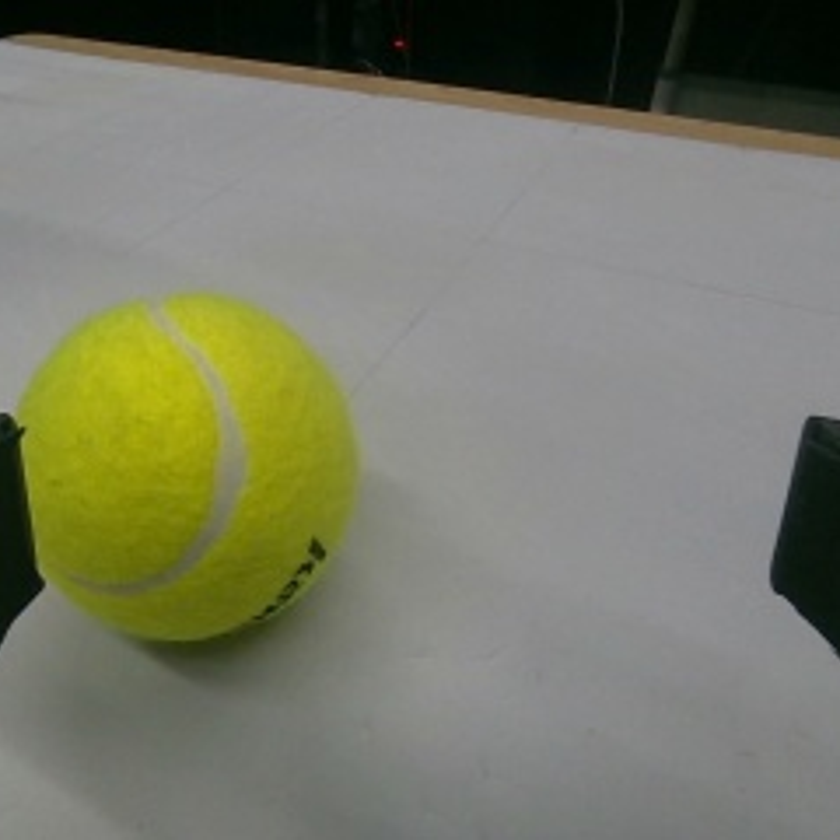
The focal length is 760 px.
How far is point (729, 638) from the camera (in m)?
0.156
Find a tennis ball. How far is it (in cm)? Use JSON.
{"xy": [194, 463], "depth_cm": 12.0}
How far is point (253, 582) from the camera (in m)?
0.130
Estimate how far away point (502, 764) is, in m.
0.136
